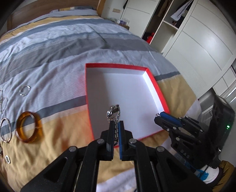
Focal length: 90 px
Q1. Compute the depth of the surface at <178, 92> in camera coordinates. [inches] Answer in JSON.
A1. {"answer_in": 13.1}

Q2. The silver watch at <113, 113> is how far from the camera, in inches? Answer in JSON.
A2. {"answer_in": 5.5}

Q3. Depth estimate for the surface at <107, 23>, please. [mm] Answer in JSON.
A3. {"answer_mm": 665}

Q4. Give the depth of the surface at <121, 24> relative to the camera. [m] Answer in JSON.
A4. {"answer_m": 1.279}

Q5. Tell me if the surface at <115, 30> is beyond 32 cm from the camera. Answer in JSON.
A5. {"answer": true}

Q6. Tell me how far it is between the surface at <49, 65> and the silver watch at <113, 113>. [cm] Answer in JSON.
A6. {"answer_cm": 26.9}

